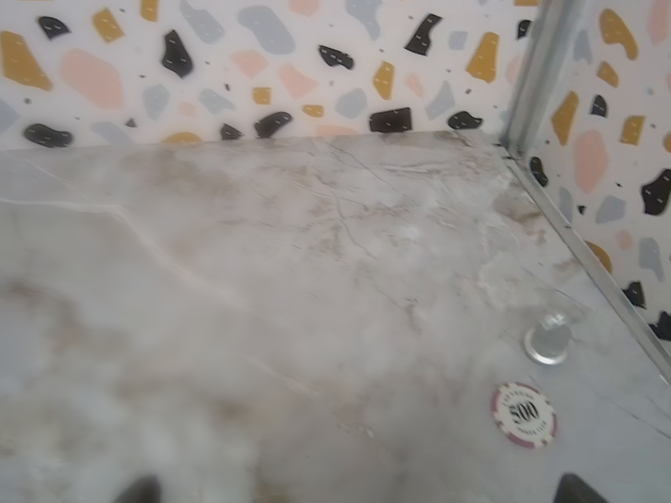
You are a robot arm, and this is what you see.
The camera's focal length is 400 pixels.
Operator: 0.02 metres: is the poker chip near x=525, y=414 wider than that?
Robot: yes
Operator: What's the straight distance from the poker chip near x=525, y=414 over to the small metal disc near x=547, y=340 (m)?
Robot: ~0.047 metres
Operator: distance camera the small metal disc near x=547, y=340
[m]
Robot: ~0.263 metres
